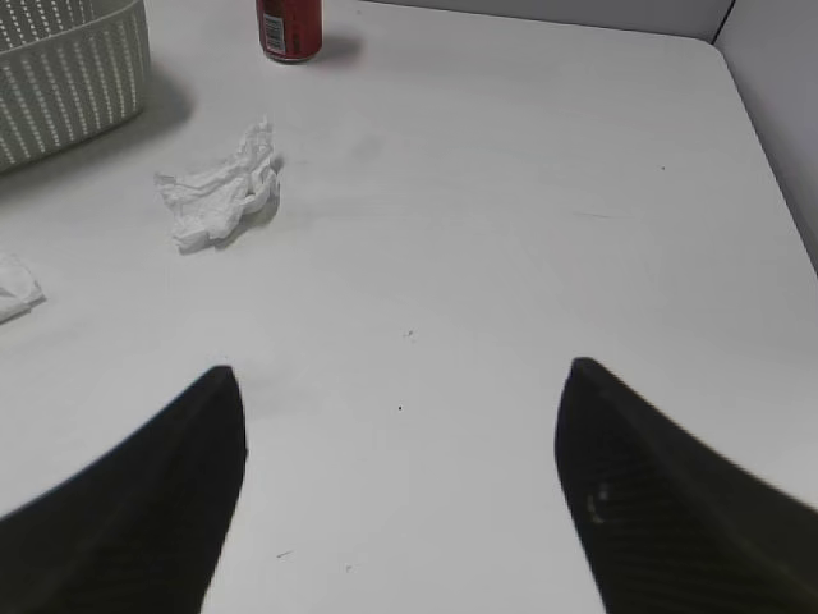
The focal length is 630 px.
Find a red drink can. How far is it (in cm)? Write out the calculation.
Position in the image: (290, 28)
Endpoints: (260, 31), (321, 31)
Apparent size = 321 − 260 = 61 px
Actual size ≈ 5.4 cm
Depth = focal length × actual size / apparent size = 630 × 5.4 / 61 = 55.8 cm
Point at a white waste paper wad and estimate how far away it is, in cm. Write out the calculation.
Position in the image: (208, 201)
Endpoints: (174, 215), (273, 164)
Apparent size = √((273 − 174)² + (215 − 164)²) = 111 px
Actual size ≈ 7.9 cm
Depth = focal length × actual size / apparent size = 630 × 7.9 / 111 = 44.8 cm
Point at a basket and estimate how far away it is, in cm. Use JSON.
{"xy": [74, 56], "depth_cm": 42.8}
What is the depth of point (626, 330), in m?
0.406
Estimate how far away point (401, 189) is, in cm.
47.6
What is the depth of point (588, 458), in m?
0.106
